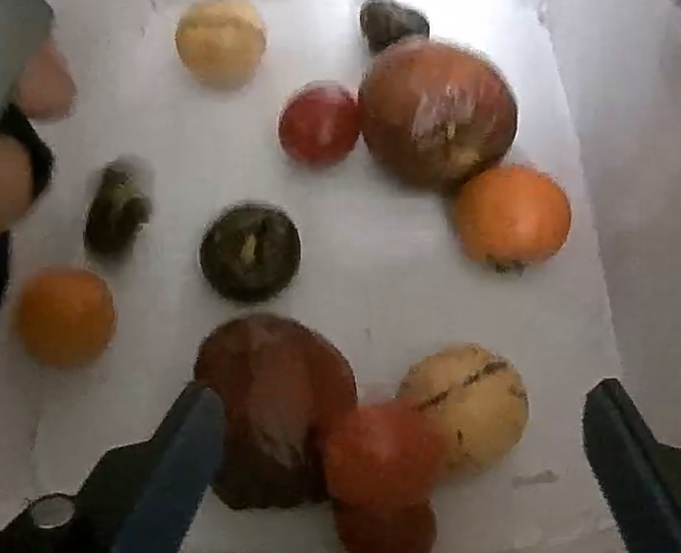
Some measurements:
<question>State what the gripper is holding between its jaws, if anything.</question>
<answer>Nothing, the jaws are open</answer>
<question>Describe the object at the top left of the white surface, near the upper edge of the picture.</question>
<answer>It is a round, pale yellow fruit-like object with a faint stripe across it.</answer>
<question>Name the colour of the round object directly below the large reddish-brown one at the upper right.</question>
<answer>Bright orange</answer>
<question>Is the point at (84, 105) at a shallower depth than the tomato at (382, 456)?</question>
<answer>No</answer>
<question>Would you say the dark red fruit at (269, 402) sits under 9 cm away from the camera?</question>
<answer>No</answer>
